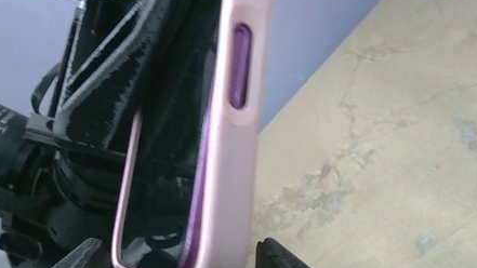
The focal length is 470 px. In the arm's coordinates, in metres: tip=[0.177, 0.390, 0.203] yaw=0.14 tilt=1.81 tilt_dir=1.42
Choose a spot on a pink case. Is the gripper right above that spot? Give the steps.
Pink case: pixel (215, 263)
Going straight down, the gripper lands at: (180, 247)
Offset right in the image ≈ 0.027 m
Offset up in the image ≈ -0.045 m
Image right, in the arm's axes = (cos(yaw), sin(yaw)) = (cos(0.14), sin(0.14)) = (0.990, 0.140)
Image up, in the arm's axes = (-sin(yaw), cos(yaw)) = (-0.140, 0.990)
Move = offset right * image right + offset up * image up = 0.027 * (0.990, 0.140) + (-0.045) * (-0.140, 0.990) = (0.033, -0.041) m
New position = tip + move = (0.177, 0.390) + (0.033, -0.041) = (0.210, 0.349) m
Length of the move = sqrt(0.033^2 + (-0.041)^2) = 0.053 m
Lined up (within 0.02 m)? 0.053 >= 0.02, so no
